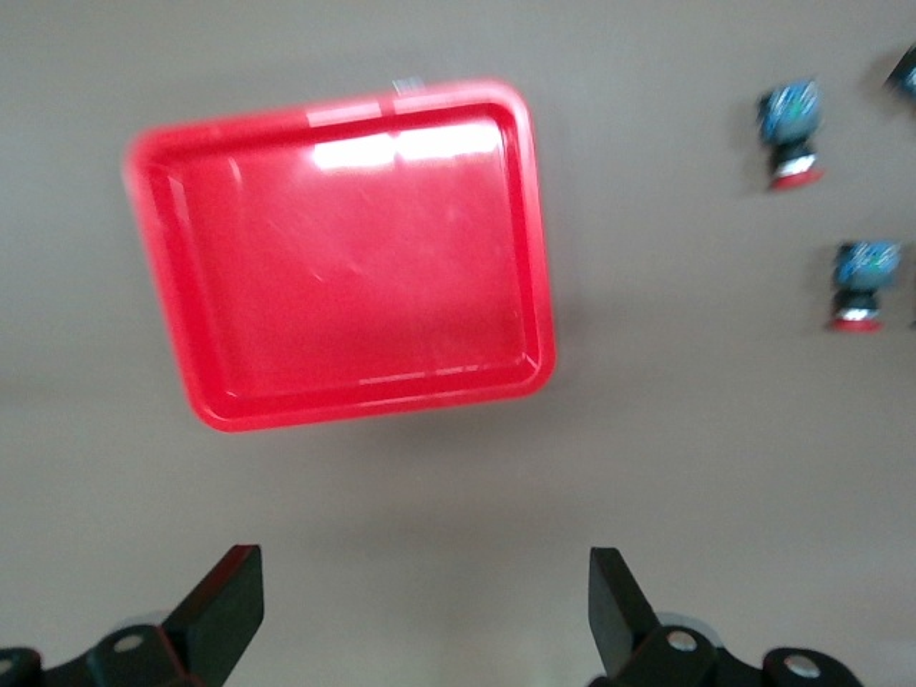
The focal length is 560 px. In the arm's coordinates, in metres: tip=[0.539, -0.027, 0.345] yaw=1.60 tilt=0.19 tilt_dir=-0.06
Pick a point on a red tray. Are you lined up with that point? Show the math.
Red tray: pixel (344, 256)
Going straight down, the gripper lands at: (457, 309)
Error right in the image ≈ -0.100 m
Error up in the image ≈ 0.051 m
Image right, in the arm's axes = (cos(yaw), sin(yaw)) = (cos(1.60), sin(1.60)) = (-0.029, 1.000)
Image up, in the arm's axes = (-sin(yaw), cos(yaw)) = (-1.000, -0.029)
Move = error right × image right + error up × image up = -0.100 × (-0.029, 1.000) + 0.051 × (-1.000, -0.029) = (-0.048, -0.101) m
Target = tip + move = (0.539, -0.027) + (-0.048, -0.101) = (0.491, -0.128) m
Distance to move = √((-0.048)² + (-0.101)²) = 0.112 m
Lined up (within 0.02 m)? 0.112 ≥ 0.02, so no
